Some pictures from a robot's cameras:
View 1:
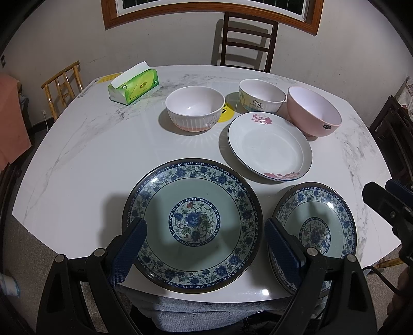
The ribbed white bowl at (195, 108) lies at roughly 335 mm from the camera.
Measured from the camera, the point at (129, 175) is 262 mm away.
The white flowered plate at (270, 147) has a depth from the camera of 300 mm.
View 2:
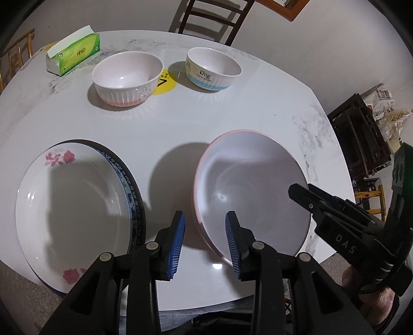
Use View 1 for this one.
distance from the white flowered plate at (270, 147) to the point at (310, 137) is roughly 137 mm
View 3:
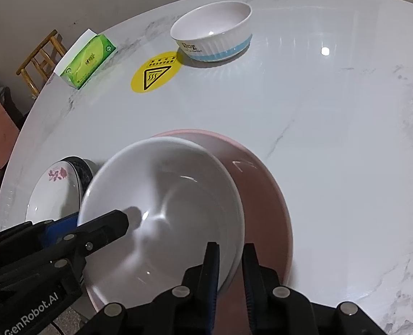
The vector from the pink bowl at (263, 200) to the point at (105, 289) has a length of 123 mm.
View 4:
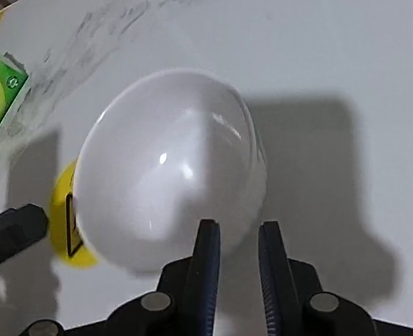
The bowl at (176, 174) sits 237 mm from the camera.
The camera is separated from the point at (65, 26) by 416 mm.
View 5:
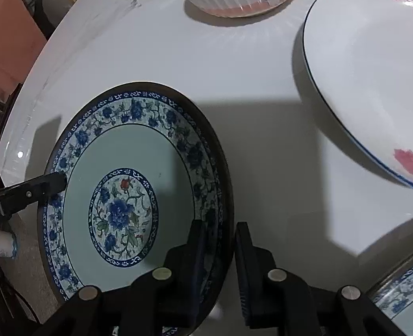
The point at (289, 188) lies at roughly 130 mm from the camera.
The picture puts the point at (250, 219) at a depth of 136 mm.
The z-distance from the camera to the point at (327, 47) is 121 mm.
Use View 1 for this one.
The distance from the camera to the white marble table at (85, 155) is 288 mm.
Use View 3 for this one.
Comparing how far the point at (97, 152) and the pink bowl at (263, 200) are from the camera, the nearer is the pink bowl at (263, 200).
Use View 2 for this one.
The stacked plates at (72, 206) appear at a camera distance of 143 mm.
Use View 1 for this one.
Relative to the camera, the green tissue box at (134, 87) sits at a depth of 355 mm.
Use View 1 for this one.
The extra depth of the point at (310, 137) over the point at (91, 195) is 86 mm.
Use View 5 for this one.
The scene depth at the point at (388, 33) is 118 mm.
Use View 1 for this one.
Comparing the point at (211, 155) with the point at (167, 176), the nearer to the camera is the point at (167, 176).
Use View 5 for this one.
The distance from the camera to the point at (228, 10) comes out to 152 mm.
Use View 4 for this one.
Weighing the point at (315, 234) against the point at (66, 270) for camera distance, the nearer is the point at (315, 234).
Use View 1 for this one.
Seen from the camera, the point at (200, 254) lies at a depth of 194 mm.
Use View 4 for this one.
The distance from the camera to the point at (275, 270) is 93 mm.
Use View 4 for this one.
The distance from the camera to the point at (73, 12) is 420 mm.
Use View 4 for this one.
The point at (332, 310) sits 75 mm from the camera.
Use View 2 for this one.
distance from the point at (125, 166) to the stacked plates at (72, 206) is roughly 91 mm
